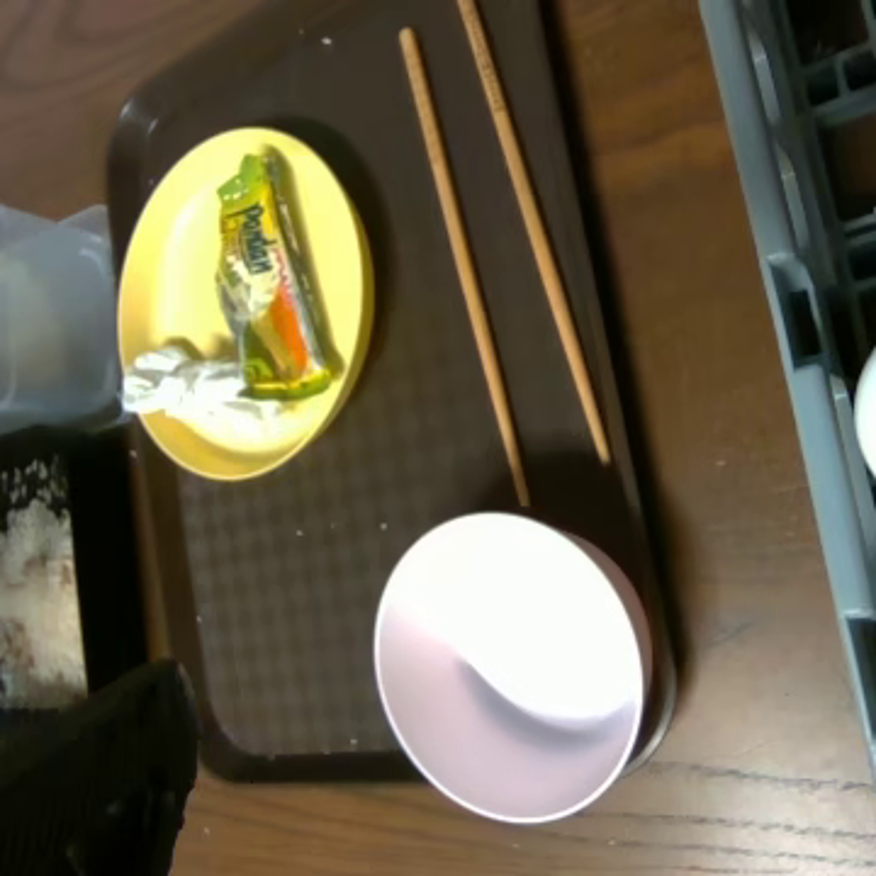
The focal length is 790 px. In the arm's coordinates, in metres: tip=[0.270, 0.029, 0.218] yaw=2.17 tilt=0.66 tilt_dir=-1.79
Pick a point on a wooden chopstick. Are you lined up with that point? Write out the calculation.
Wooden chopstick: at (509, 448)
Spot straight below the gripper: (823, 548)
Gap right in the image ≈ -0.131 m
Gap up in the image ≈ 0.037 m
Image right, in the arm's axes = (cos(yaw), sin(yaw)) = (cos(2.17), sin(2.17)) = (-0.564, 0.826)
Image up, in the arm's axes = (-sin(yaw), cos(yaw)) = (-0.826, -0.564)
Move = gap right × image right + gap up × image up = -0.131 × (-0.564, 0.826) + 0.037 × (-0.826, -0.564) = (0.043, -0.129) m
New position = tip + move = (0.270, 0.029) + (0.043, -0.129) = (0.313, -0.100) m
Distance to move = √(0.043² + (-0.129)²) = 0.136 m
Lined up (within 0.02 m)? 0.136 ≥ 0.02, so no
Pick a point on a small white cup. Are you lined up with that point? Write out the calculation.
Small white cup: at (514, 653)
Spot straight below the gripper: (823, 548)
Gap right in the image ≈ -0.129 m
Gap up in the image ≈ -0.052 m
Image right, in the arm's axes = (cos(yaw), sin(yaw)) = (cos(2.17), sin(2.17)) = (-0.564, 0.826)
Image up, in the arm's axes = (-sin(yaw), cos(yaw)) = (-0.826, -0.564)
Move = gap right × image right + gap up × image up = -0.129 × (-0.564, 0.826) + (-0.052) × (-0.826, -0.564) = (0.116, -0.077) m
New position = tip + move = (0.270, 0.029) + (0.116, -0.077) = (0.386, -0.048) m
Distance to move = √(0.116² + (-0.077)²) = 0.139 m
Lined up (within 0.02 m)? 0.139 ≥ 0.02, so no
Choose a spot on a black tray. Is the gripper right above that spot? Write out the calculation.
Black tray: at (278, 546)
Spot straight below the gripper: (823, 548)
Gap right in the image ≈ -0.276 m
Gap up in the image ≈ -0.014 m
Image right, in the arm's axes = (cos(yaw), sin(yaw)) = (cos(2.17), sin(2.17)) = (-0.564, 0.826)
Image up, in the arm's axes = (-sin(yaw), cos(yaw)) = (-0.826, -0.564)
Move = gap right × image right + gap up × image up = -0.276 × (-0.564, 0.826) + (-0.014) × (-0.826, -0.564) = (0.167, -0.220) m
New position = tip + move = (0.270, 0.029) + (0.167, -0.220) = (0.437, -0.191) m
Distance to move = √(0.167² + (-0.220)²) = 0.276 m
Lined up (within 0.02 m)? 0.276 ≥ 0.02, so no
